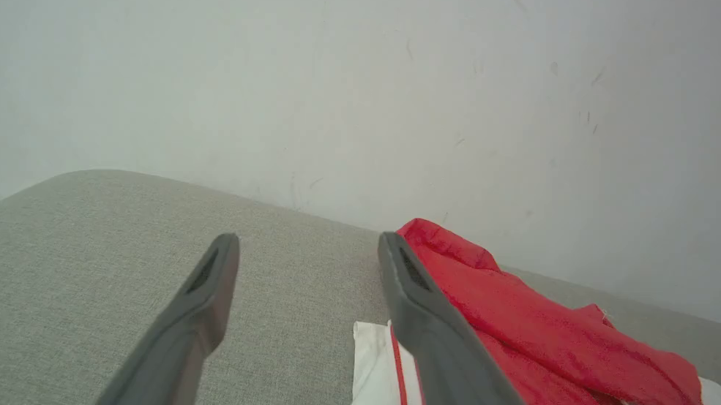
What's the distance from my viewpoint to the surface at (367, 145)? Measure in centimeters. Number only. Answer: 57.4
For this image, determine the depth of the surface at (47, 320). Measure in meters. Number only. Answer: 0.221
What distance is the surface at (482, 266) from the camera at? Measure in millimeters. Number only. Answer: 404
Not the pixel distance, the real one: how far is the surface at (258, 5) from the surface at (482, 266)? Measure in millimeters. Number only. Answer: 448
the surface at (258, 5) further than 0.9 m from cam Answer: Nope.
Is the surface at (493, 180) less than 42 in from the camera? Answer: Yep.
